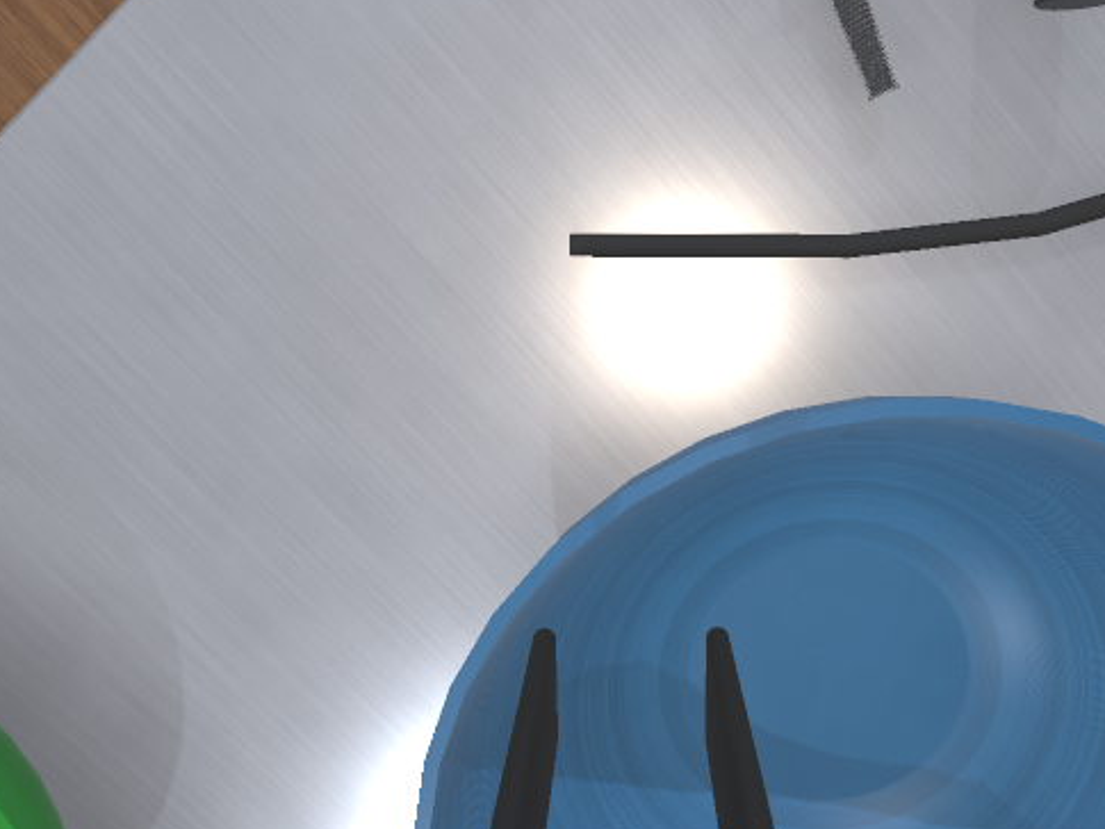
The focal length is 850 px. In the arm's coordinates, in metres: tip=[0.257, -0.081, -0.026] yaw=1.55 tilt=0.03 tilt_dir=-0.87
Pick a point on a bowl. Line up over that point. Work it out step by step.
Bowl: pixel (932, 677)
Going straight down, the gripper lands at: (636, 527)
Error right in the image: about 0.079 m
Error up in the image: about -0.052 m
Image right, in the arm's axes = (cos(yaw), sin(yaw)) = (cos(1.55), sin(1.55)) = (0.021, 1.000)
Image up, in the arm's axes = (-sin(yaw), cos(yaw)) = (-1.000, 0.021)
Move = error right * image right + error up * image up = 0.079 * (0.021, 1.000) + (-0.052) * (-1.000, 0.021) = (0.054, 0.078) m
New position = tip + move = (0.257, -0.081) + (0.054, 0.078) = (0.311, -0.003) m
Length of the move = sqrt(0.054^2 + 0.078^2) = 0.095 m
Lined up to begin with (within 0.02 m)? 0.095 >= 0.02, so no
